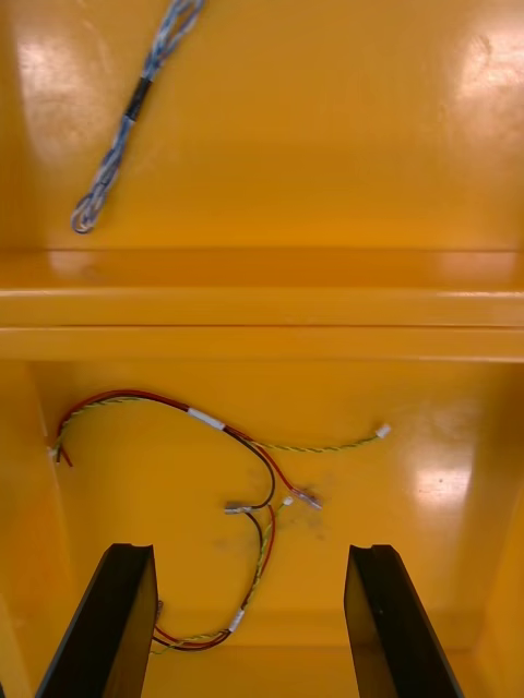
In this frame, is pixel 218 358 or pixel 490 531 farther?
pixel 490 531

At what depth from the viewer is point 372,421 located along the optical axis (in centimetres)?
25.7

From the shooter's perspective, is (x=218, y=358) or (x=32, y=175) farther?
(x=32, y=175)

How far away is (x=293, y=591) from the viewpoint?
309 millimetres

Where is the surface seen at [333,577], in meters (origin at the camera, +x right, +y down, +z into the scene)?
(0.057, 0.163, 0.304)

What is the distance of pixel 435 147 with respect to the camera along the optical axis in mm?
202

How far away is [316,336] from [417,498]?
17.1 cm

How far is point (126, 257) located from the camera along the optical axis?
211 mm

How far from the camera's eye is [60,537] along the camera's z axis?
28.7 centimetres

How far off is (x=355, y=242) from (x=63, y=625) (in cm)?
31.3

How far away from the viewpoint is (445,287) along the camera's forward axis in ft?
0.54

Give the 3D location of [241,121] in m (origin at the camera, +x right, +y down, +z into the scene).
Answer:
(-0.005, -0.105, 0.198)

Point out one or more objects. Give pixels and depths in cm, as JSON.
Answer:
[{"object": "yellow bin", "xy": [436, 436], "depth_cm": 26.1}]

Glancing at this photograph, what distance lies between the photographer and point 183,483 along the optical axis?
27.4cm

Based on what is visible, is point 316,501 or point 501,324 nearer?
point 501,324

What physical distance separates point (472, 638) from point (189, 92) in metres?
0.41

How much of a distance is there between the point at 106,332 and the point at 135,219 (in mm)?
74

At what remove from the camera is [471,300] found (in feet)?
0.54
